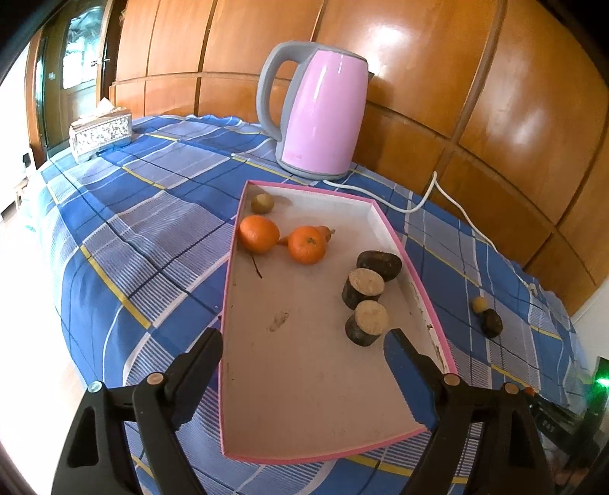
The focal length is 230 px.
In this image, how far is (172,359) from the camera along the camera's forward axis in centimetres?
14.5

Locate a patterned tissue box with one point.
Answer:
(101,133)

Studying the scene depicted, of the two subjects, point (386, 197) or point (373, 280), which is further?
point (386, 197)

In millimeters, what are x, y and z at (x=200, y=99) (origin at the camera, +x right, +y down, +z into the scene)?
(-340, -548, 575)

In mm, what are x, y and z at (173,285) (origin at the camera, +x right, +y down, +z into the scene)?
(-117, 18, 188)

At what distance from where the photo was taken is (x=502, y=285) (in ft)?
1.111

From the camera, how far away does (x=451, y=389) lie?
6.1 cm

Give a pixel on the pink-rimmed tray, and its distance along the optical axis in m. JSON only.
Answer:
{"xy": [419, 283], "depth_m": 0.222}

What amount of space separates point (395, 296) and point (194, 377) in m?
0.216

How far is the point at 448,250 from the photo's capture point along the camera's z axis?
355 millimetres

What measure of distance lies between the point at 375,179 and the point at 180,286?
427 millimetres

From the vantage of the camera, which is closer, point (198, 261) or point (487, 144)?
point (198, 261)

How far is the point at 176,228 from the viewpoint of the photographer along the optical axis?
238mm

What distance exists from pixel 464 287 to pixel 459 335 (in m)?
0.103

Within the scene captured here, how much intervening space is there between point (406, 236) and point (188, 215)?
31.2cm

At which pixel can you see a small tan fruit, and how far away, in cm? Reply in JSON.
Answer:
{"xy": [263, 203], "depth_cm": 27.3}

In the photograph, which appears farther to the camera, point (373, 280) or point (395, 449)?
point (373, 280)

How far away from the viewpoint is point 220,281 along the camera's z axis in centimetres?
20.3

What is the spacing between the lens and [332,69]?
260mm

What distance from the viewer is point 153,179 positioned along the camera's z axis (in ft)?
1.016
